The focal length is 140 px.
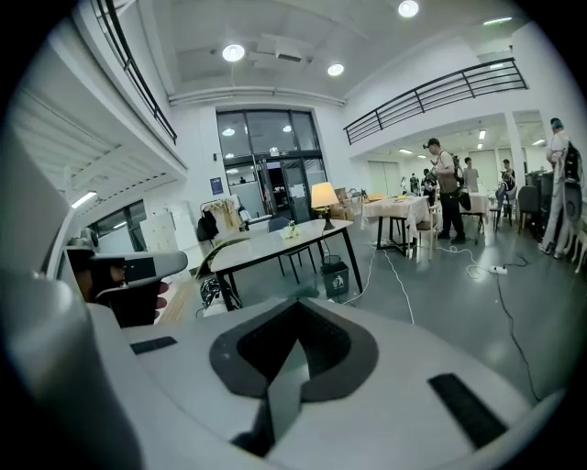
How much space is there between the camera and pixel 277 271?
214.5cm

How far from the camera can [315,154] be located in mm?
4755

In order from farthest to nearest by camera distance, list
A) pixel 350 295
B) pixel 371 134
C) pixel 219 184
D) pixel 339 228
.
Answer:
pixel 371 134
pixel 219 184
pixel 350 295
pixel 339 228

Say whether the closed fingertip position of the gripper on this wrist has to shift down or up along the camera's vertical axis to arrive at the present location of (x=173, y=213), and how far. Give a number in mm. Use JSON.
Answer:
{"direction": "up", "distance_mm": 483}

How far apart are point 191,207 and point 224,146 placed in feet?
6.826

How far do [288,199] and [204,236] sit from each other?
110.16 inches

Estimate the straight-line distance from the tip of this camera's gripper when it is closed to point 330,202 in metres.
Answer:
0.951

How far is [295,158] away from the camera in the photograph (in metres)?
4.488

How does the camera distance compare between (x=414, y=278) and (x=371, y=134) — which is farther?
(x=371, y=134)

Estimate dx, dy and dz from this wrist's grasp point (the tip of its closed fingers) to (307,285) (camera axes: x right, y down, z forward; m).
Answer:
(0.132, 0.609, 1.492)

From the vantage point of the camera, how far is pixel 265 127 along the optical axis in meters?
4.015

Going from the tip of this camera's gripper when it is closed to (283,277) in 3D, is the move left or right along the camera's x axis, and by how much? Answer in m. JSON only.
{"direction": "left", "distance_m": 0.185}

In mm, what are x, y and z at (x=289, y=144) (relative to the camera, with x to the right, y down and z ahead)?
(-279, -3039, 4402)

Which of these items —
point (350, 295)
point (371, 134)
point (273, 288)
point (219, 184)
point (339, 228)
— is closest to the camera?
point (339, 228)

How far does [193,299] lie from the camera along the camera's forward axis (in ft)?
5.935

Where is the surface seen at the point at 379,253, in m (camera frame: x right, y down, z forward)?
(1.233, 0.343, 1.894)

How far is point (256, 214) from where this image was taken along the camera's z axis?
163.87 inches

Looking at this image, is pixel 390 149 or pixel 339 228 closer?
pixel 339 228

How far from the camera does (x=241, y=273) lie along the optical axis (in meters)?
2.341

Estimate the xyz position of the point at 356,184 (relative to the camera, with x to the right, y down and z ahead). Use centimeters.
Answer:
(230.4, -183.6, 502.1)

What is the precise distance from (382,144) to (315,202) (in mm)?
4477

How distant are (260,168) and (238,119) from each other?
193.5 centimetres

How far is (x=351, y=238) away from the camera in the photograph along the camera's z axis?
111.34 inches

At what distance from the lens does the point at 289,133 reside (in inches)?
172.01

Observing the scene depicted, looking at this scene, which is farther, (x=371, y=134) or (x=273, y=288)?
(x=371, y=134)

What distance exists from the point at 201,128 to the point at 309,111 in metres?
4.026

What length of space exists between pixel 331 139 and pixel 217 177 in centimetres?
415.6
